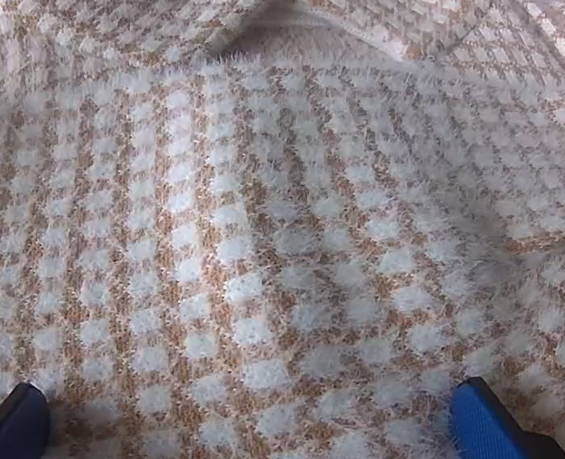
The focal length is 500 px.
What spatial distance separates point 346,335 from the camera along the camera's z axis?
113mm

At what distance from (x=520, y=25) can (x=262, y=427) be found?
230 mm

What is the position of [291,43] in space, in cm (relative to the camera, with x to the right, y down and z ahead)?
(0.5, -8.3, 21.2)

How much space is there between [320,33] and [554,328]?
0.535 feet

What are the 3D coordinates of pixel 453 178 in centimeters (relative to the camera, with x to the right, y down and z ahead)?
(5.4, -1.6, 15.1)

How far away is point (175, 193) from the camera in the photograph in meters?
0.136

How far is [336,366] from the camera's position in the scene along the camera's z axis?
0.109 m

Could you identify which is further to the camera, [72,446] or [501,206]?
[501,206]

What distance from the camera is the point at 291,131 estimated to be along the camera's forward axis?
0.149 meters

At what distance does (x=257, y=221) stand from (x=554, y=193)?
106 millimetres

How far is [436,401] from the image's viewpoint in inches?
4.19

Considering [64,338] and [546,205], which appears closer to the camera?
[64,338]

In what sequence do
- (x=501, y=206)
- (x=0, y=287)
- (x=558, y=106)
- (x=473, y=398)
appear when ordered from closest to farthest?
(x=473, y=398), (x=0, y=287), (x=501, y=206), (x=558, y=106)

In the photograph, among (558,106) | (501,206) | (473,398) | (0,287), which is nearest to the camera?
(473,398)

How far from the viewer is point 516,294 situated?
127 millimetres

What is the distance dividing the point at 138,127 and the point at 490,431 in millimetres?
132

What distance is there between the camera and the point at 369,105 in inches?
6.46

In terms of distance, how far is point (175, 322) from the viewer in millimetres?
117

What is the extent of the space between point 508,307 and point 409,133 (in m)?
0.067

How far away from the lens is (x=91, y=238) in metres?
0.130

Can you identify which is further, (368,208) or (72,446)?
(368,208)

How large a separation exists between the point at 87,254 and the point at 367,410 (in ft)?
0.271

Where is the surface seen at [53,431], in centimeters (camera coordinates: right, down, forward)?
(-5.3, 4.7, 10.1)
